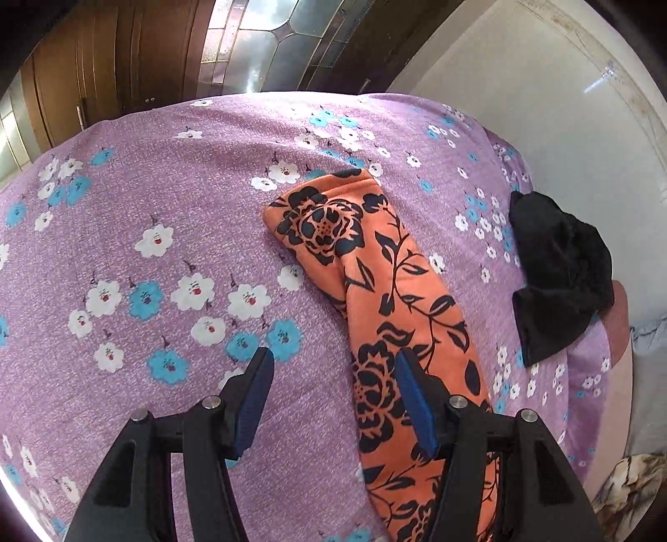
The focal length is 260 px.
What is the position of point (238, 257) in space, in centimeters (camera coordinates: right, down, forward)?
(-6.1, -1.9, 15.9)

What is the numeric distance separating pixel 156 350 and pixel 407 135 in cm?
37.2

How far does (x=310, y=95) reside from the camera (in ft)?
0.85

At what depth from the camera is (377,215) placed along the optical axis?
0.622 ft

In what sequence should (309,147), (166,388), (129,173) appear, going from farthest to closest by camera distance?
(309,147) > (129,173) > (166,388)

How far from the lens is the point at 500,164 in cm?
40.4

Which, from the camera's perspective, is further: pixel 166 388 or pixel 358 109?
pixel 358 109

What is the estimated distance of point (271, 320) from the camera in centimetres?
15.7

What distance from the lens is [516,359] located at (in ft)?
0.88

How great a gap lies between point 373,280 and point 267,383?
0.10 meters

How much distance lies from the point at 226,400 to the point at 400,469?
0.14 m

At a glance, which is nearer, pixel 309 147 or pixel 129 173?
pixel 129 173

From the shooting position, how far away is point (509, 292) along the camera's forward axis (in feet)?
0.97

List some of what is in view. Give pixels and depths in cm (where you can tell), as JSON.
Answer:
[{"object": "black garment", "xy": [558, 284]}, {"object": "white tiled floor", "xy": [542, 83]}, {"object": "long strip", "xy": [400, 317], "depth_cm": 16.1}]

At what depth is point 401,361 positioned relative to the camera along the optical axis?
0.353 feet

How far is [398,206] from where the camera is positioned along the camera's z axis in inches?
9.54

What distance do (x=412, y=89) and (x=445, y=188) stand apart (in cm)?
67.9

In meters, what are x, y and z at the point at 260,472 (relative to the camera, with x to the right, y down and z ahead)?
(-0.043, 0.112, 0.120)
